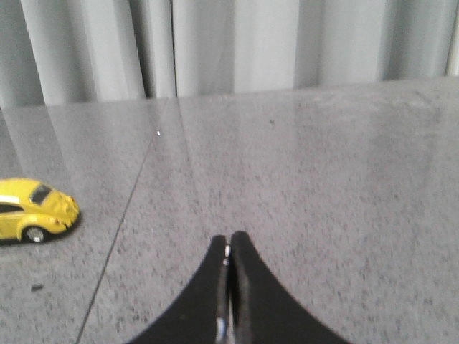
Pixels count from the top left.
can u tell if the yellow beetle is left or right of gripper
left
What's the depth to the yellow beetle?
26.8 cm
